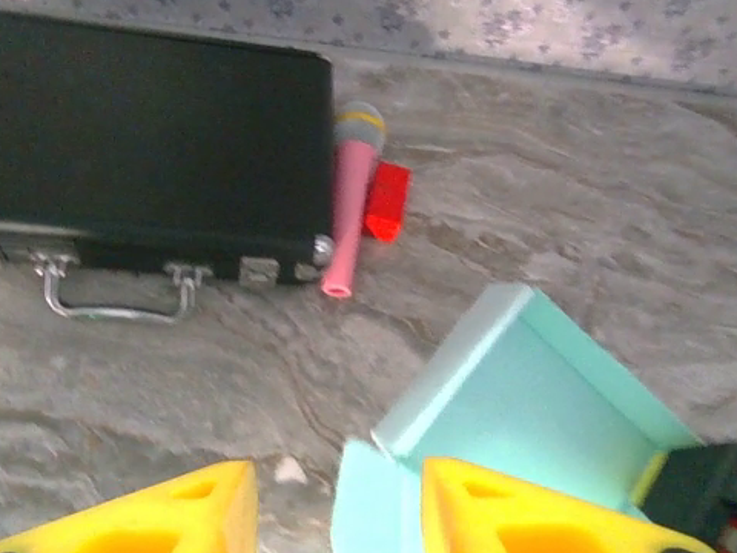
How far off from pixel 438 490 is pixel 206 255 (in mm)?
365

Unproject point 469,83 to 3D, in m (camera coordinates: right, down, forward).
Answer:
(0.105, -0.203, 0.640)

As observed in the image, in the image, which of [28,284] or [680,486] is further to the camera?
[28,284]

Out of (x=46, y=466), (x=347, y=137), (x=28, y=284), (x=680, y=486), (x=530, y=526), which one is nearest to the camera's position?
(x=530, y=526)

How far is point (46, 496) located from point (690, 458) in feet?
1.226

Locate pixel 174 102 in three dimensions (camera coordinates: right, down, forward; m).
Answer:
(-0.151, -0.136, 0.457)

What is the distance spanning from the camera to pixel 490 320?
0.951 ft

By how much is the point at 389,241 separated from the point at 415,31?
0.259m

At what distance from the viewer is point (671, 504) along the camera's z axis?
29.9cm

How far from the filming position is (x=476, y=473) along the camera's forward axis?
0.084 meters

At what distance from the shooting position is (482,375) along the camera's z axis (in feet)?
1.012

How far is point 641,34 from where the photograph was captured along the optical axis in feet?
2.188

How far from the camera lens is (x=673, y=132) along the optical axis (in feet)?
2.225

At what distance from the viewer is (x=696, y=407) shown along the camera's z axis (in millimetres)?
519

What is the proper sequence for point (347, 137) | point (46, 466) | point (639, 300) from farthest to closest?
point (639, 300)
point (347, 137)
point (46, 466)

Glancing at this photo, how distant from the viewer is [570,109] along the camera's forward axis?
25.89 inches

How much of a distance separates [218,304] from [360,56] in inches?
12.62

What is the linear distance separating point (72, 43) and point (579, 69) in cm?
53.7

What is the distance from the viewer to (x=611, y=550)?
65mm

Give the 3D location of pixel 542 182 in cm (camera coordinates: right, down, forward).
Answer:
(16.9, -9.2, 59.9)

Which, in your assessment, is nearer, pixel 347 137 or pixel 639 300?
pixel 347 137

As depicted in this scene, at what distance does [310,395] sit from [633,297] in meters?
0.311
